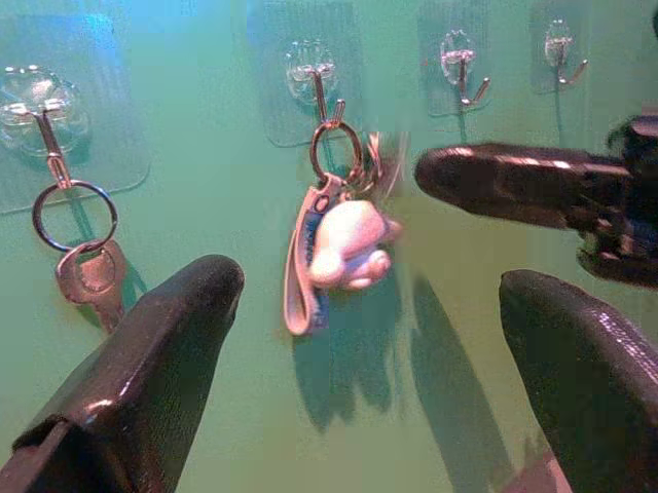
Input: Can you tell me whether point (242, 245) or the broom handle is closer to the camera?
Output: not in the image
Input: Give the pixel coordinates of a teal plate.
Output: no teal plate in view
